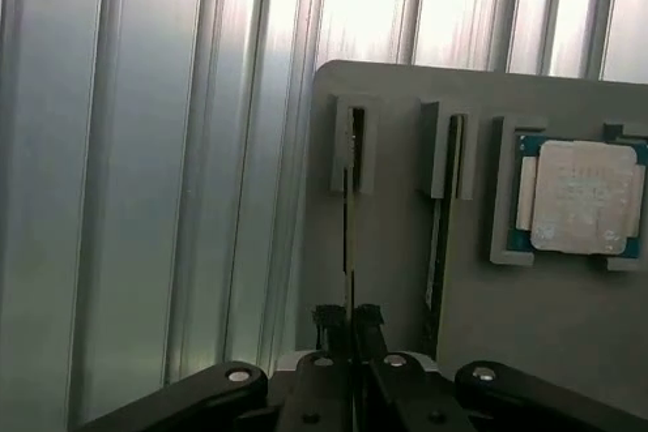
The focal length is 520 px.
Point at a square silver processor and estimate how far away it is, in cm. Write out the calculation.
Position in the image: (585, 179)
Edges: (580, 254), (592, 142)
Span in the image = √((592 - 580)² + (254 - 142)²) = 113 px
Physical span ≈ 4.3 cm
Distance = focal length · physical span / span in the image = 520 · 4.3 / 113 = 19.8 cm
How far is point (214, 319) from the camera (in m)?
0.217
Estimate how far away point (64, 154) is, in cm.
21.0
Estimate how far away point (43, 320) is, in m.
0.215
